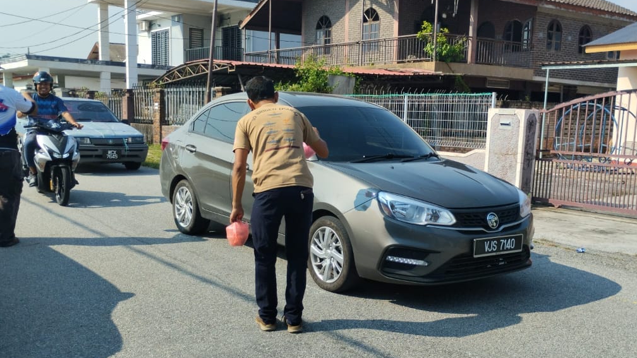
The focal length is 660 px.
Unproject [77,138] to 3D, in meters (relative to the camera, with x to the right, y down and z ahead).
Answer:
(-4.82, -0.81, 13.41)

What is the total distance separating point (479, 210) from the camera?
16.9 ft

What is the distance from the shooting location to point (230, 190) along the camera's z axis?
6.58 m

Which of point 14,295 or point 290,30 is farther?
point 290,30

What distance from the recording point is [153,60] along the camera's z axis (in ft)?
135

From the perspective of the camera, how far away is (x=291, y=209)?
4.47m

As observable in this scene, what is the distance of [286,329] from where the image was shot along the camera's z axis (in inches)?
182

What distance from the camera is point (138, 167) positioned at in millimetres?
14743

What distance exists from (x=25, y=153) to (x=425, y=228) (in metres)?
7.12

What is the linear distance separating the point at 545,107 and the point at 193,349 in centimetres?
1147

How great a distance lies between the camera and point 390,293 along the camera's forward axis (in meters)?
5.53

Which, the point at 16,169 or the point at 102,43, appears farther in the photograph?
the point at 102,43

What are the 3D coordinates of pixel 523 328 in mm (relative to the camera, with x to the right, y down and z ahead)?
(1481, 1082, 4677)

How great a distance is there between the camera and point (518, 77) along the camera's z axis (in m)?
25.3

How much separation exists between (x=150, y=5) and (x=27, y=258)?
30572 millimetres

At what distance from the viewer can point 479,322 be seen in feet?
15.7

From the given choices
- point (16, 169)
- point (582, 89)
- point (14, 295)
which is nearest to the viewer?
point (14, 295)

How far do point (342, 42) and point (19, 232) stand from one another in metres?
21.2

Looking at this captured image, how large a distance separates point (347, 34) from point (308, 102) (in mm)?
21579

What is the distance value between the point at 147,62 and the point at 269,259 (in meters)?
39.6

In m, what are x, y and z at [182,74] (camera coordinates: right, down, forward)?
(-4.87, -3.75, 23.89)

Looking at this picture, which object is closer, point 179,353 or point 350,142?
point 179,353

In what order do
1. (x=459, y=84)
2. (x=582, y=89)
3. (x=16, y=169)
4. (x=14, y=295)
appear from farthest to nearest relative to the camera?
(x=582, y=89) > (x=459, y=84) > (x=16, y=169) > (x=14, y=295)
